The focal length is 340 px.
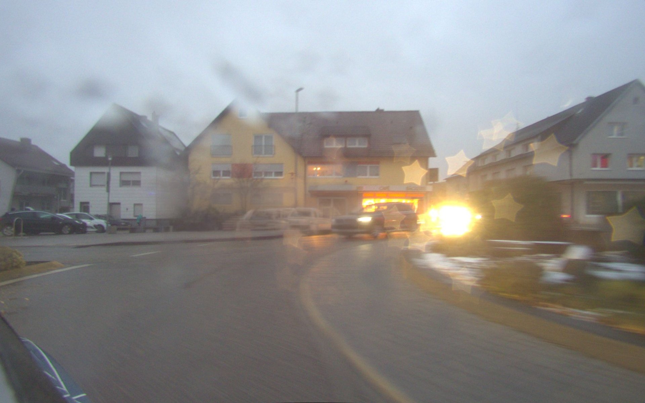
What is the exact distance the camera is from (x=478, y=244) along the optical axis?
7.49 metres

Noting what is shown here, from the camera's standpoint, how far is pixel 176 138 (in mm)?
47081

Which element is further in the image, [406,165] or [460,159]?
[460,159]

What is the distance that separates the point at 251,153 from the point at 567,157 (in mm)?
29860

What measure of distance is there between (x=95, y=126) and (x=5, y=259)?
107 feet

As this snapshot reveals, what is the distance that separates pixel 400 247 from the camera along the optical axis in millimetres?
10158

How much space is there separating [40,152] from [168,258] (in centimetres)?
4596

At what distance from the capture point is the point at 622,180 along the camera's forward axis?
93.2ft

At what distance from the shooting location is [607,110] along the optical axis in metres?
29.5

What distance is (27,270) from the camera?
25.4 ft

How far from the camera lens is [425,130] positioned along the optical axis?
3405 centimetres

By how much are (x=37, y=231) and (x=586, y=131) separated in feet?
138

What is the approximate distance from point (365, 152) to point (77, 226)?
23.1 metres

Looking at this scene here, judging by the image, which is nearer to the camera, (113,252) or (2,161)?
(113,252)

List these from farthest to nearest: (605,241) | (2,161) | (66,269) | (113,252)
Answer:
(2,161), (113,252), (66,269), (605,241)

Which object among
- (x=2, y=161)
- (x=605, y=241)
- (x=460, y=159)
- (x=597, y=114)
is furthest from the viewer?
(x=460, y=159)

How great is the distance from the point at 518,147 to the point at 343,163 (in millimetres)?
22914

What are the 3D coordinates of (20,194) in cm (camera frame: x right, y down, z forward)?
(-3046, -57, 3438)

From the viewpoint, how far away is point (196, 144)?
33023mm

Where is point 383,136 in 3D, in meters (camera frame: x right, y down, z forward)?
(6.60, -6.25, 33.58)

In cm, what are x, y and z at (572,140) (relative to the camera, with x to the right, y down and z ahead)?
(2288, -520, 3002)

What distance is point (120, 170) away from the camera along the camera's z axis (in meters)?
34.7
